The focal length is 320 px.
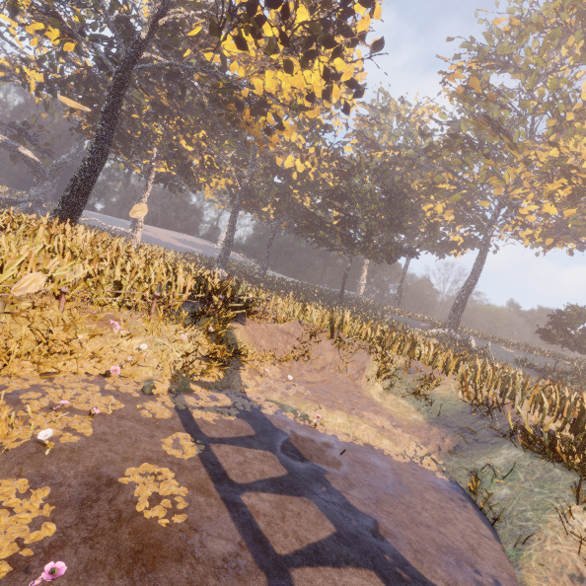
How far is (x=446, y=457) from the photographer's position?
798 centimetres

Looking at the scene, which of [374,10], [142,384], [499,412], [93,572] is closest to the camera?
[93,572]

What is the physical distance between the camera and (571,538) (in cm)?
490

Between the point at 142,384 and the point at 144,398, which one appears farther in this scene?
the point at 142,384

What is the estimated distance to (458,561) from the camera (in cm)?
446

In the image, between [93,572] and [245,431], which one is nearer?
[93,572]

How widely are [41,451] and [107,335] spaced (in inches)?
151

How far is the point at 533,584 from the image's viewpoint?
4351mm

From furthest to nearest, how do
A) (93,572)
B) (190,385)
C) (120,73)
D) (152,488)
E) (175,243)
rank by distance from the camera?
1. (175,243)
2. (120,73)
3. (190,385)
4. (152,488)
5. (93,572)

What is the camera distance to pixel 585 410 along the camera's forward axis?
814 centimetres

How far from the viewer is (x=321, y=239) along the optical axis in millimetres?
41149

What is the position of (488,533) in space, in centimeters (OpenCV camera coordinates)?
(345, 424, 544)

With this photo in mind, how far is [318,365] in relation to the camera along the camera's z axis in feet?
39.3

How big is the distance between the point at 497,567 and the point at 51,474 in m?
6.29

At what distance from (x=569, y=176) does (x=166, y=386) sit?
35.2m

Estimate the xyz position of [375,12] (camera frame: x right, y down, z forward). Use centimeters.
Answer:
(403, -1367, 1565)

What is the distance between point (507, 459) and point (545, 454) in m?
0.75

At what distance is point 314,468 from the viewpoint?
5.73 m

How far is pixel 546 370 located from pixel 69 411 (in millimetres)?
34450

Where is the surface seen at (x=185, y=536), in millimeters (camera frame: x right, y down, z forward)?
(-1186, 2704, 3459)

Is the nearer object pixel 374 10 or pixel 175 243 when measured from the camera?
pixel 374 10

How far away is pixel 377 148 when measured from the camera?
4979 centimetres

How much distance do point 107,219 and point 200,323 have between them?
8349 cm
